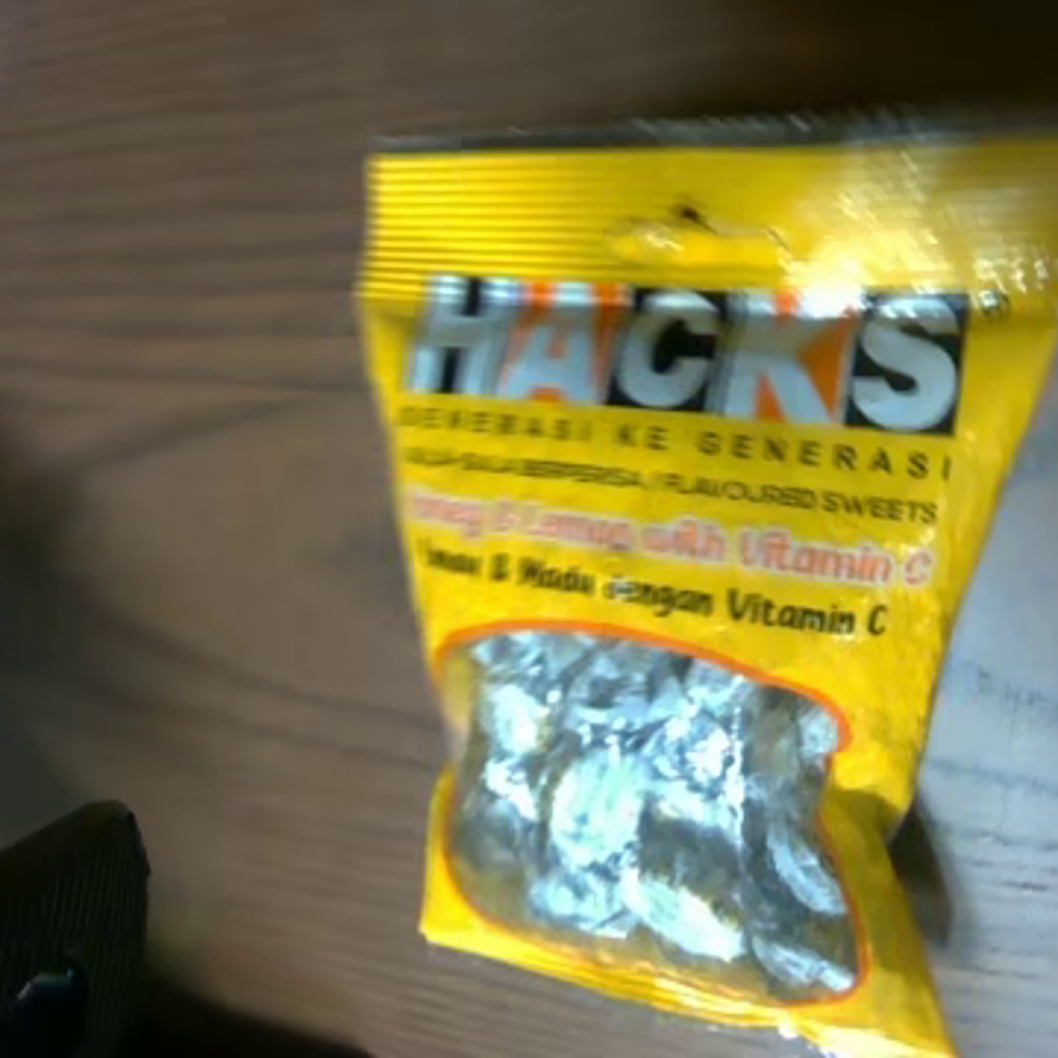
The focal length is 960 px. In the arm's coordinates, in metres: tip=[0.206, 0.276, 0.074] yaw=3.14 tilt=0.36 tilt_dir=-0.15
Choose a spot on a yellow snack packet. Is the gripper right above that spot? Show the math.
Yellow snack packet: at (709, 318)
Where the gripper would land: (724, 632)
Gap right in the picture ≈ -0.008 m
Gap up in the picture ≈ 0.043 m
Picture right, in the arm's axes = (cos(yaw), sin(yaw)) = (cos(3.14), sin(3.14)) = (-1.000, 0.002)
Picture up, in the arm's axes = (-sin(yaw), cos(yaw)) = (-0.002, -1.000)
Move = gap right · picture right + gap up · picture up = -0.008 · (-1.000, 0.002) + 0.043 · (-0.002, -1.000) = (0.008, -0.043) m
Goal = tip + move = (0.206, 0.276) + (0.008, -0.043) = (0.214, 0.233) m
Distance to move = √(0.008² + (-0.043)²) = 0.044 m
Lined up (within 0.02 m)? 0.044 ≥ 0.02, so no
